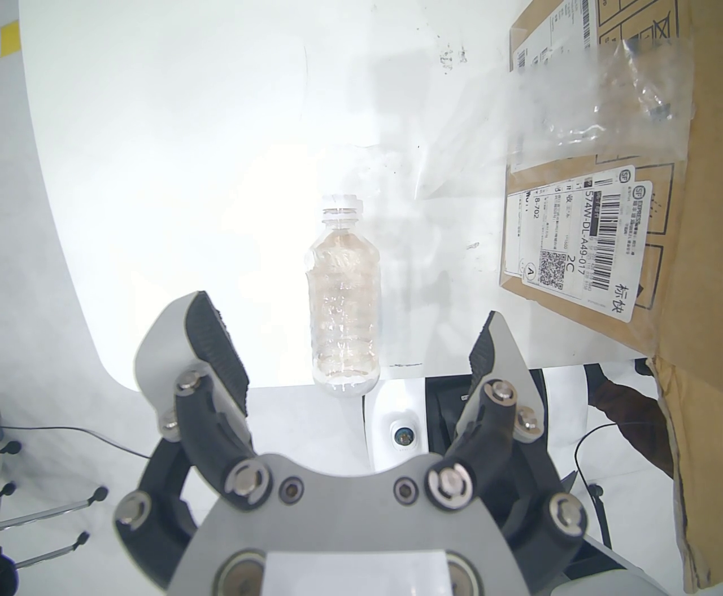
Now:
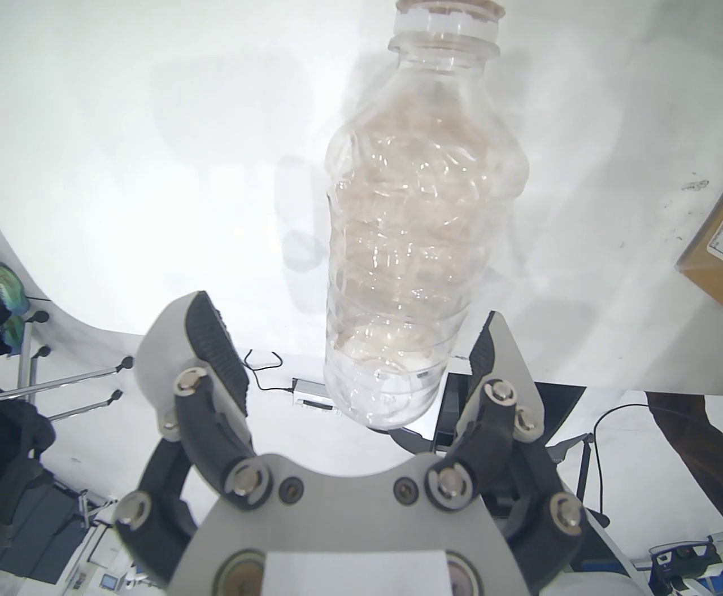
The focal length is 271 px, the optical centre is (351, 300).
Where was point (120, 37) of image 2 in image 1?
[206, 211]
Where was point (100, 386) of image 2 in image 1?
[65, 529]
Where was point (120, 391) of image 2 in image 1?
[86, 534]
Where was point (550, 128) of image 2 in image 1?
[398, 229]
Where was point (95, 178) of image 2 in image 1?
[176, 277]
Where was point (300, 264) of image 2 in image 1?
[294, 312]
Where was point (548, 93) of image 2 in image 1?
[392, 216]
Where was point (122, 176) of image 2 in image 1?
[194, 275]
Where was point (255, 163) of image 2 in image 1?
[270, 260]
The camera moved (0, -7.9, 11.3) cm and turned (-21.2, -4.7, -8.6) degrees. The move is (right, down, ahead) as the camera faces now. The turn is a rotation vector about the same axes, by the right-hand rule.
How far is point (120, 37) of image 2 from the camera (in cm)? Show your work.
Same point in image 1: (206, 211)
Lens distortion: too large to triangulate
Depth ~ 10.3 cm
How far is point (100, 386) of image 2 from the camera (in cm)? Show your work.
Same point in image 1: (65, 529)
Lens distortion: too large to triangulate
Depth ~ 149.8 cm
